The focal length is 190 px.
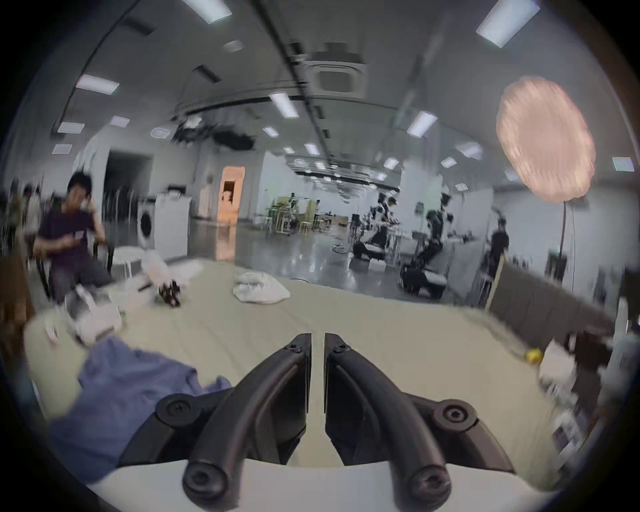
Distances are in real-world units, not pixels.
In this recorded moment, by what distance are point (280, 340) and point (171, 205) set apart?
232.5 centimetres

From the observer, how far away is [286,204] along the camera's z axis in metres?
6.611

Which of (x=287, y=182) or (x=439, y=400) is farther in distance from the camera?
(x=287, y=182)

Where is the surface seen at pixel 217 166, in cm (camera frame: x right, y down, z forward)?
(-390.5, -343.0, 599.0)

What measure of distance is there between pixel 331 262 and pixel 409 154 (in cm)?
447.3

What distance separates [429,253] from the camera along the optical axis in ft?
8.079

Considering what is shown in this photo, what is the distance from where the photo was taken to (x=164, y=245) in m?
1.837

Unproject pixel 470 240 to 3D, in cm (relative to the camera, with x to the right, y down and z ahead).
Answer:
(223.0, -24.2, 222.5)

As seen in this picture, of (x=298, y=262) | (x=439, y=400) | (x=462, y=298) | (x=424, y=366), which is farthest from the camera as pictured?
(x=298, y=262)

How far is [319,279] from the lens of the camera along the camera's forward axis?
8.834ft

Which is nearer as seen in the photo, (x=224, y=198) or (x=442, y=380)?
(x=442, y=380)

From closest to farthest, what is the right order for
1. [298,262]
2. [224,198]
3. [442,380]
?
1. [442,380]
2. [298,262]
3. [224,198]

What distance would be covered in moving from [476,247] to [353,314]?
8.781 feet

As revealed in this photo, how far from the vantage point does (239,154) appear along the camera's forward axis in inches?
235.14

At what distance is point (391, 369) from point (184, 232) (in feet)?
8.915

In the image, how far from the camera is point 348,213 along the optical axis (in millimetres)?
6802

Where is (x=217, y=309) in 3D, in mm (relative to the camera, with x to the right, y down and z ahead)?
(-376, 193, 605)

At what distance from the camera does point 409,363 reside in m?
0.501

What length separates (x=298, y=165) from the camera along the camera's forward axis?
20.738 ft

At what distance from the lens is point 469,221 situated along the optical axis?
2492 millimetres

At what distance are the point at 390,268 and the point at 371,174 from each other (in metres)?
4.207

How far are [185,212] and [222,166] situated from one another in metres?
5.210
